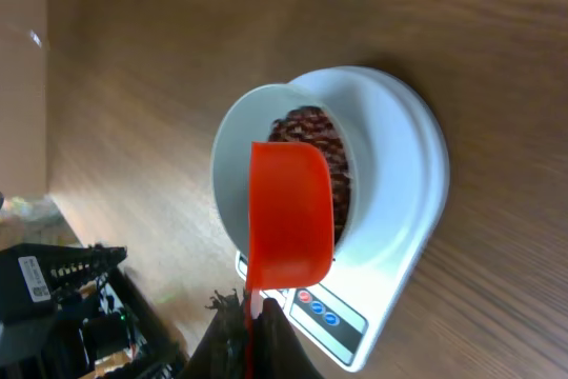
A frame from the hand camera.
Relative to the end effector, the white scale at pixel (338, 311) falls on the right.
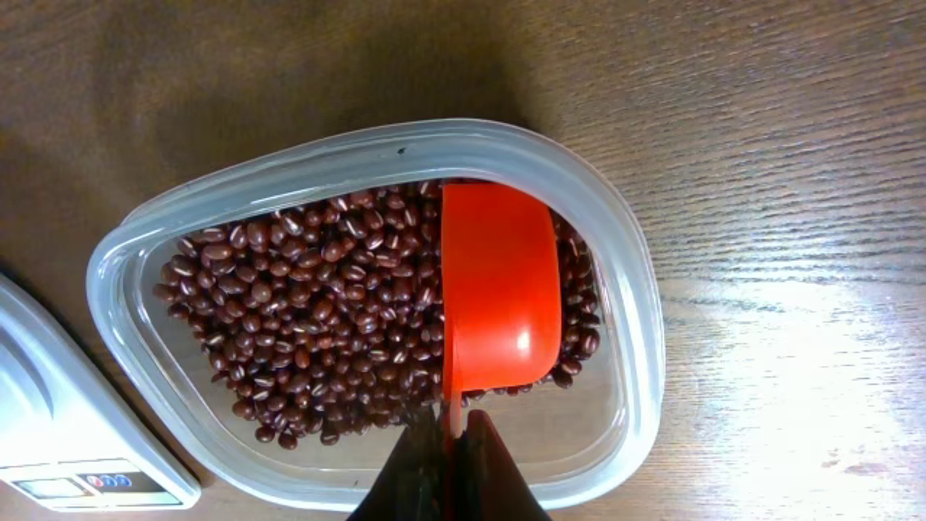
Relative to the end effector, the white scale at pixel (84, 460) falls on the left.
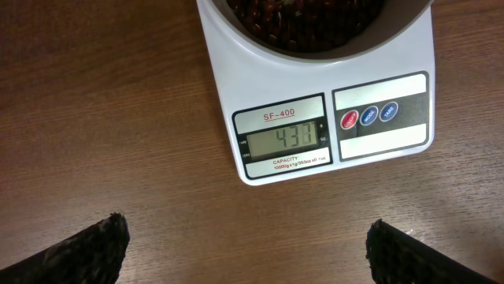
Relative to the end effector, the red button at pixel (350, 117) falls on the right.
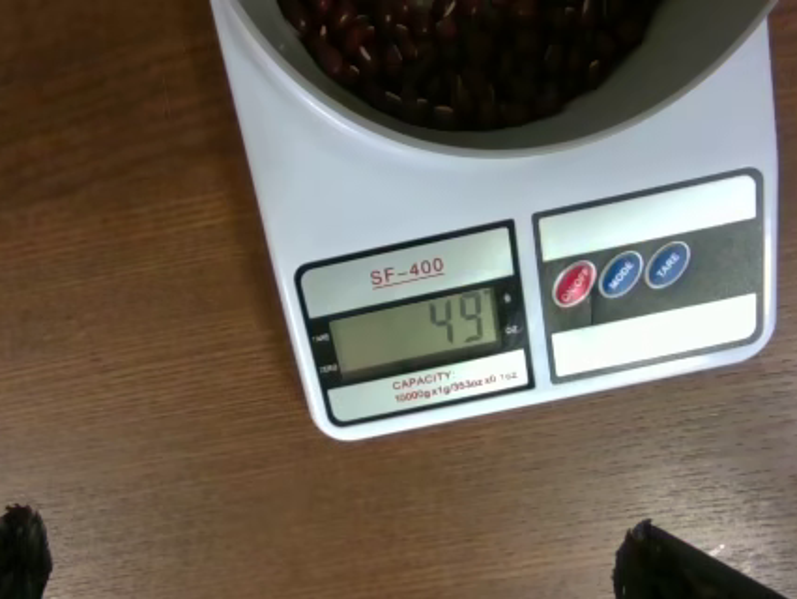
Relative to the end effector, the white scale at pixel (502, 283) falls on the right.
